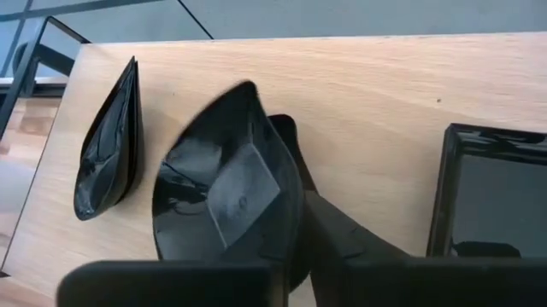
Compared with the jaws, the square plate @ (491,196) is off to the right.
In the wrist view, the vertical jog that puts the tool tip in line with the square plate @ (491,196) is 3 mm up.
